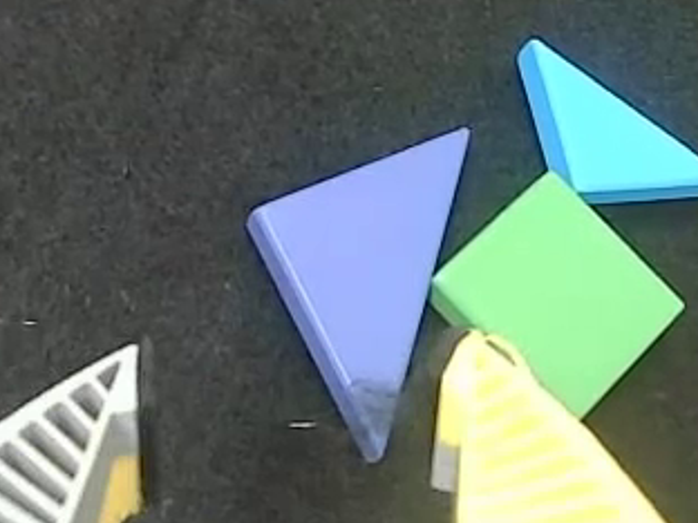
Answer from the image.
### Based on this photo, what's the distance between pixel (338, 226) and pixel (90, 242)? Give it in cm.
around 4.4 cm

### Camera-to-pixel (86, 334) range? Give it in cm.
around 17.2 cm

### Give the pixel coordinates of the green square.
(560, 293)

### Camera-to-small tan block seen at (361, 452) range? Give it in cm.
not visible

